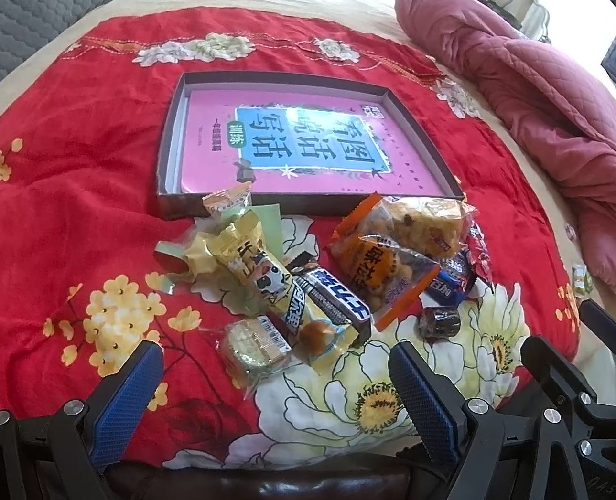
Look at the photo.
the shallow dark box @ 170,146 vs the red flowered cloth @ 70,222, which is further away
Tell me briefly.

Looks like the shallow dark box.

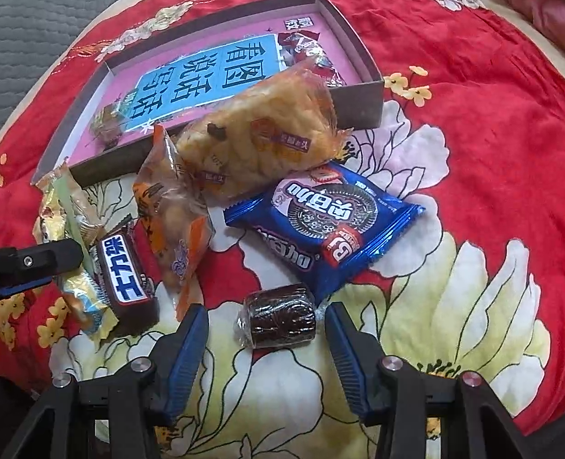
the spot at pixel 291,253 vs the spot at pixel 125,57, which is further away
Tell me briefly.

Looks like the spot at pixel 125,57.

